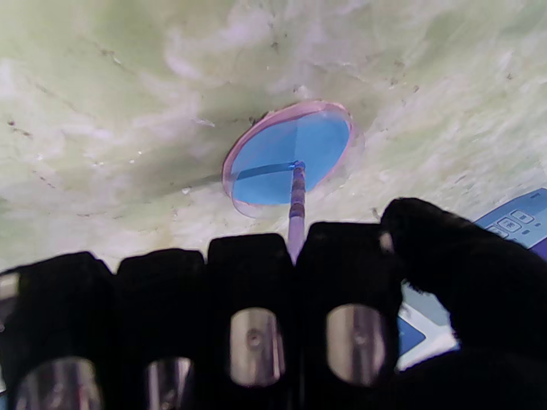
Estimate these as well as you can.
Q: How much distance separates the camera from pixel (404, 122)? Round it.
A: Somewhere near 22 cm.
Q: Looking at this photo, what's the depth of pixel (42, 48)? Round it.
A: Roughly 9 cm from the viewpoint.
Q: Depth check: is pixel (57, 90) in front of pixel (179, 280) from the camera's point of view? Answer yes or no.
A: no
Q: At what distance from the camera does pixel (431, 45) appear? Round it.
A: Its depth is about 17 cm.
